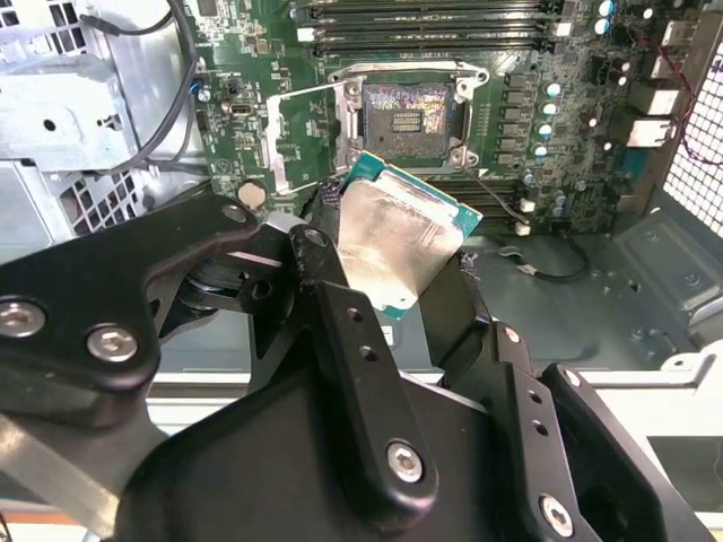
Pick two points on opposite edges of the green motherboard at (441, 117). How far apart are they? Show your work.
Actual size ≈ 30.0 cm
Edges: (198, 117), (671, 117)
Size in pixels = 671 - 198 = 473 px
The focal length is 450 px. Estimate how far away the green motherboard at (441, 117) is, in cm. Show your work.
Distance = focal length × actual size / size in pixels = 450 × 30.0 / 473 = 28.5 cm
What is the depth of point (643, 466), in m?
0.089
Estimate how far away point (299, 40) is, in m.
0.258
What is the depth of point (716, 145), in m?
0.240
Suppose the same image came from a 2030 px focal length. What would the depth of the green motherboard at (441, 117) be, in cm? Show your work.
Distance = focal length × actual size / size in pixels = 2030 × 30.0 / 473 = 128.8 cm
